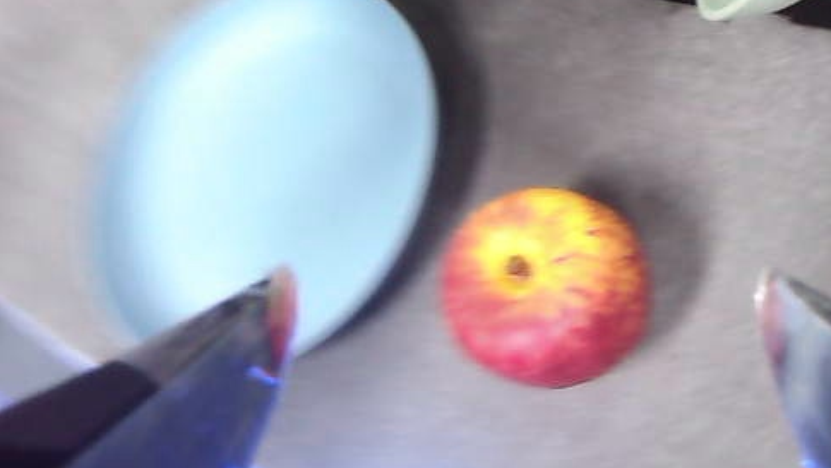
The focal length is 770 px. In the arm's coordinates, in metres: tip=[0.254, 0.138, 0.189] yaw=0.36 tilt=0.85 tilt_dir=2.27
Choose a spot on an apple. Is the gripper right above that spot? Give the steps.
Apple: pixel (542, 268)
Going straight down, the gripper lands at: (695, 395)
Error right in the picture ≈ -0.037 m
Error up in the picture ≈ 0.034 m
Picture right, in the arm's axes = (cos(yaw), sin(yaw)) = (cos(0.36), sin(0.36)) = (0.936, 0.352)
Picture up, in the arm's axes = (-sin(yaw), cos(yaw)) = (-0.352, 0.936)
Move = error right × picture right + error up × picture up = -0.037 × (0.936, 0.352) + 0.034 × (-0.352, 0.936) = (-0.047, 0.019) m
Goal = tip + move = (0.254, 0.138) + (-0.047, 0.019) = (0.207, 0.157) m
Distance to move = √((-0.047)² + 0.019²) = 0.051 m
Lined up (within 0.02 m)? 0.051 ≥ 0.02, so no
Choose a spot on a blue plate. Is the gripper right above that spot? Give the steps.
Blue plate: pixel (275, 139)
Going straight down, the gripper lands at: (695, 395)
Error right in the picture ≈ -0.203 m
Error up in the picture ≈ 0.130 m
Picture right, in the arm's axes = (cos(yaw), sin(yaw)) = (cos(0.36), sin(0.36)) = (0.936, 0.352)
Picture up, in the arm's axes = (-sin(yaw), cos(yaw)) = (-0.352, 0.936)
Move = error right × picture right + error up × picture up = -0.203 × (0.936, 0.352) + 0.130 × (-0.352, 0.936) = (-0.236, 0.050) m
Goal = tip + move = (0.254, 0.138) + (-0.236, 0.050) = (0.018, 0.188) m
Distance to move = √((-0.236)² + 0.050²) = 0.241 m
Lined up (within 0.02 m)? 0.241 ≥ 0.02, so no
